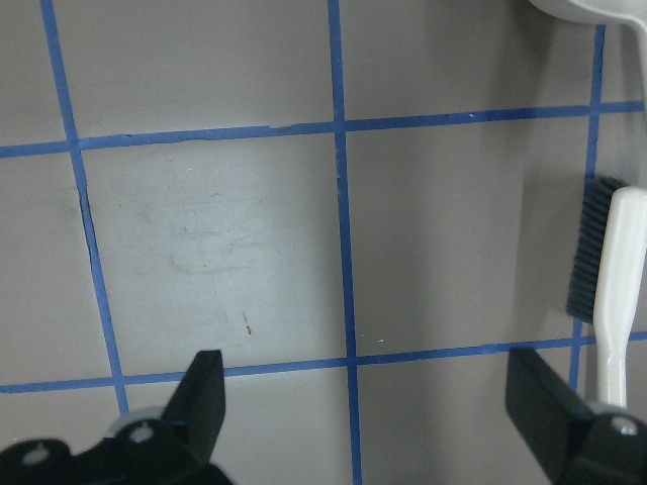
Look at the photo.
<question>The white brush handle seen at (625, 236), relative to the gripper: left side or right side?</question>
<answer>right</answer>
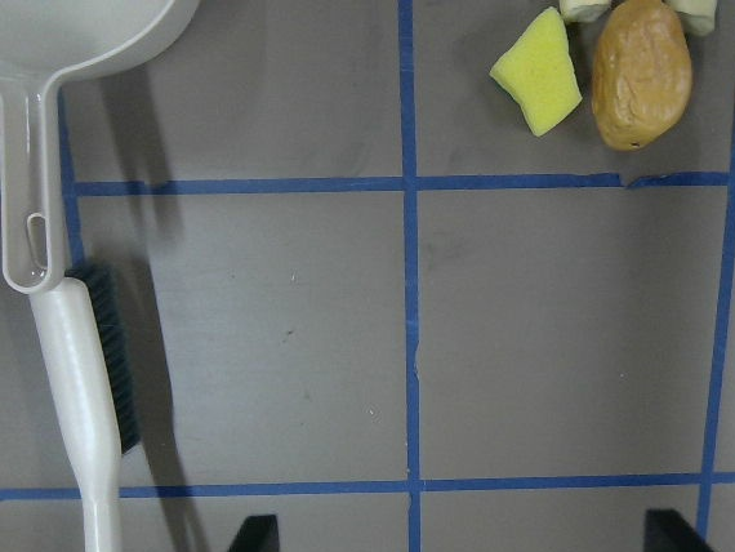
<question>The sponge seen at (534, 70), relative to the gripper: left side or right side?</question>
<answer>right</answer>
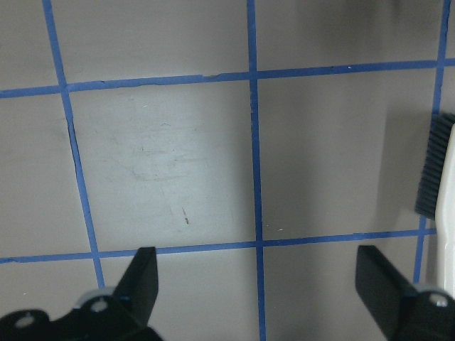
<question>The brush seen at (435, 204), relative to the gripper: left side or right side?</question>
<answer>right</answer>
